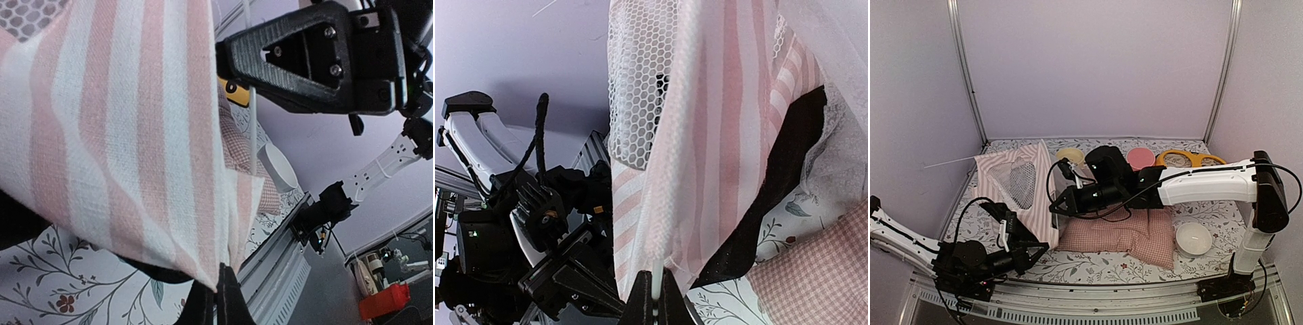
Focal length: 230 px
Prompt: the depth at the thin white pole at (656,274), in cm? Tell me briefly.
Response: Estimated at 7.8 cm.

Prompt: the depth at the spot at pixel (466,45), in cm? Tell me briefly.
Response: Estimated at 33.6 cm.

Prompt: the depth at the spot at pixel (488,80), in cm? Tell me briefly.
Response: Estimated at 40.9 cm.

